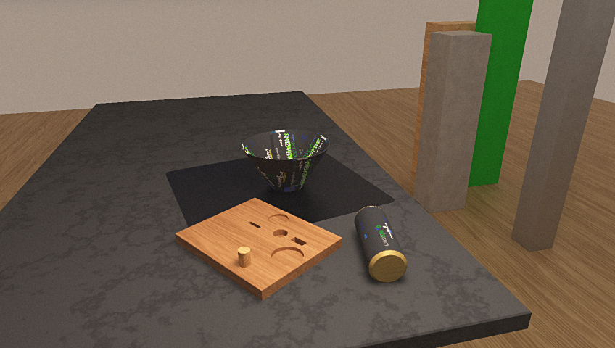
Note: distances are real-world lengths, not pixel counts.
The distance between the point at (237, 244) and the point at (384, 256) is 22.5 cm.
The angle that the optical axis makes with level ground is 24 deg.
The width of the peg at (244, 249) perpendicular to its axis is 1.8 cm.
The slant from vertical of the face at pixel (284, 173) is 31 deg.
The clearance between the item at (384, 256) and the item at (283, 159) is 15.0 cm.
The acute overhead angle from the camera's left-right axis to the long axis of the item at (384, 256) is 87 deg.
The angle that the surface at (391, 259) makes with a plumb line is 0 deg.
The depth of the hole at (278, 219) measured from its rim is 0.3 cm.
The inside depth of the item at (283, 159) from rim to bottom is 8.4 cm.
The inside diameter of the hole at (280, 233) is 2.4 cm.
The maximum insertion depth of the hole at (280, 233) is 1.1 cm.
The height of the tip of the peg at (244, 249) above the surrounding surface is 2.4 cm.
